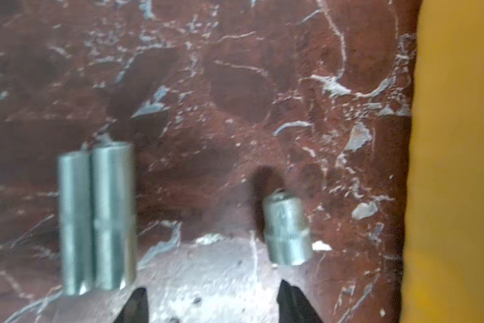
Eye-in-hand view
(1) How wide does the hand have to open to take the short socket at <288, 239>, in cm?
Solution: 2 centimeters
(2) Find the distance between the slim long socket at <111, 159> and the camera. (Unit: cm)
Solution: 11 centimeters
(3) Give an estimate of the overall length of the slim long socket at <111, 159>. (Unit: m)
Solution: 0.05 meters
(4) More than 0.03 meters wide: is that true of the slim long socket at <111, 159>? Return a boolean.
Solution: False
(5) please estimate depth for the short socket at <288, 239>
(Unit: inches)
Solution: 5 inches
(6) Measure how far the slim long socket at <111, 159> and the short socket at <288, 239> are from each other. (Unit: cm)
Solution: 8 centimeters
